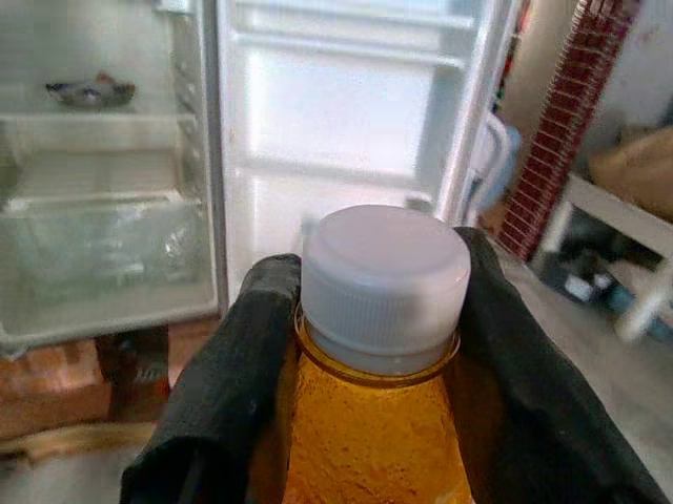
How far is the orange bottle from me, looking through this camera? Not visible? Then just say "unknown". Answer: approx. 3.1 inches
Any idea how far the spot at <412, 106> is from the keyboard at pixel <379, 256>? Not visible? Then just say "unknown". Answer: unknown
